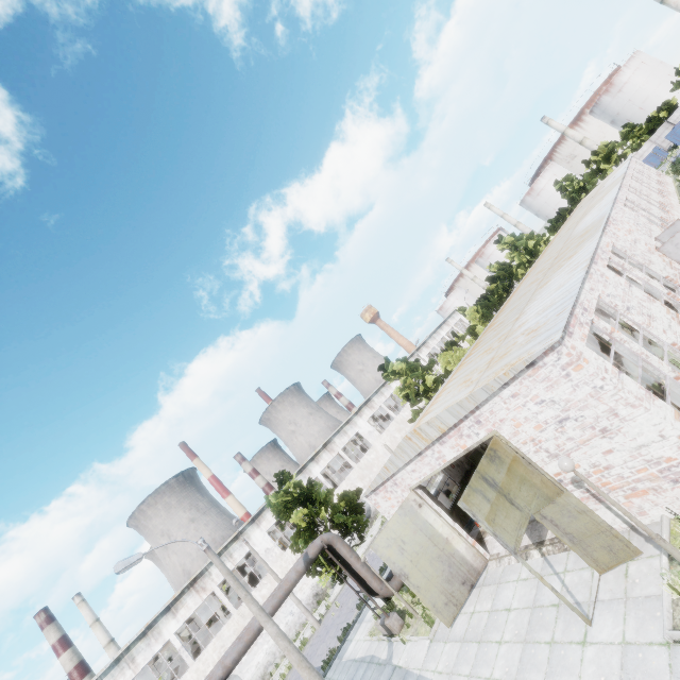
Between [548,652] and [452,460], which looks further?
[452,460]

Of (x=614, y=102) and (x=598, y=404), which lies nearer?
(x=598, y=404)

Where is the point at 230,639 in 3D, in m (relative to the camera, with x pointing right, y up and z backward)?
(-9.01, -24.51, -27.86)

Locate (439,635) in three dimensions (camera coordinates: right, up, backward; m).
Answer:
(3.76, -11.19, -12.86)

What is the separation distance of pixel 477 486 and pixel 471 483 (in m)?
0.19

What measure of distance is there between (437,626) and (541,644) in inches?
224

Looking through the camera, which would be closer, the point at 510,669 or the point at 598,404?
the point at 598,404

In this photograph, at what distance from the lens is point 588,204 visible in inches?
1225

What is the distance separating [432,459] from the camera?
12789mm

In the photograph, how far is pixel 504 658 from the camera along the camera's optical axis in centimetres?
960

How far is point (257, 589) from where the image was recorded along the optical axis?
30484 mm

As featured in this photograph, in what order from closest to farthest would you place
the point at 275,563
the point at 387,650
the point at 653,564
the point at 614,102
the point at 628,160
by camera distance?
the point at 653,564 → the point at 387,650 → the point at 275,563 → the point at 628,160 → the point at 614,102

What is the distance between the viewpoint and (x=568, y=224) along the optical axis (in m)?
29.9

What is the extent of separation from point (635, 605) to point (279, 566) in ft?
103

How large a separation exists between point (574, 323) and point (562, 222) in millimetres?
82331

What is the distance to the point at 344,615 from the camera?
2348 centimetres

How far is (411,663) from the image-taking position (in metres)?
13.0

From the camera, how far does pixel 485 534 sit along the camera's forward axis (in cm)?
1527

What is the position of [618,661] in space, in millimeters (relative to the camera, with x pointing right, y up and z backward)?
(5816, -6702, -7090)

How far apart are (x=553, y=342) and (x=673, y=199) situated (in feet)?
110

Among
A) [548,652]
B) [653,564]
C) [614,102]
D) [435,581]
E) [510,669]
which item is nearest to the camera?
[653,564]

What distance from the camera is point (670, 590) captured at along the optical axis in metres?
7.09

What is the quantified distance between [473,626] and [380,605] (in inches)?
370
